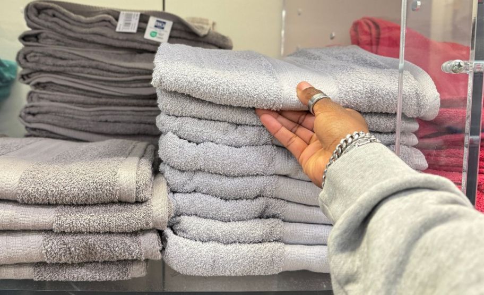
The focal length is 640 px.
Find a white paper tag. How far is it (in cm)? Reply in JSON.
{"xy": [158, 30], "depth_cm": 99.8}
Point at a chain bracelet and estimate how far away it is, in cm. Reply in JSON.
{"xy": [348, 146], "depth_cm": 62.8}
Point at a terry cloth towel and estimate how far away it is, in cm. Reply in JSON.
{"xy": [284, 77], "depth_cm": 73.8}
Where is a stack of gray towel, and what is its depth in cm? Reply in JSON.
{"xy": [250, 163], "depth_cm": 73.1}
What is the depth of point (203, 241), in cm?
72.9
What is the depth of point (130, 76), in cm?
97.6
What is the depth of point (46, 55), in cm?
97.5
